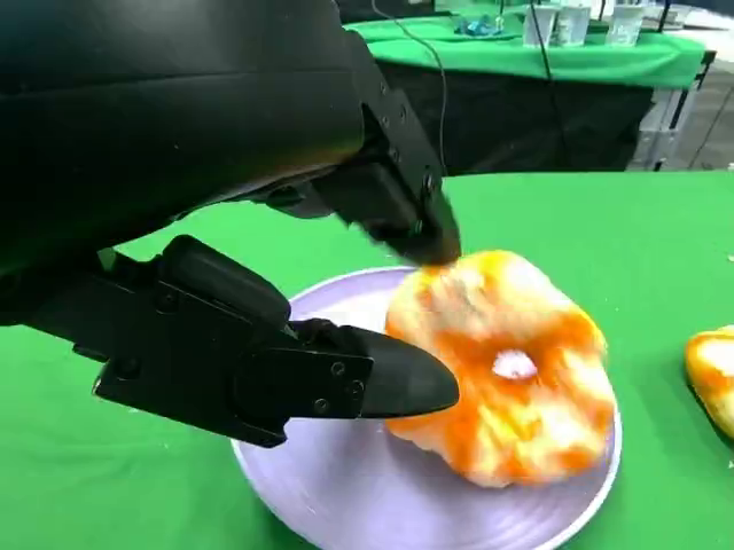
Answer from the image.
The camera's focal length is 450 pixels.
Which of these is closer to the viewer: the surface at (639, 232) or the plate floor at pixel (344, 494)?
It's the plate floor at pixel (344, 494).

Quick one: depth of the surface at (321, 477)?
211 mm from the camera.

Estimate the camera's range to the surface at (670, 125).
776 mm or so.

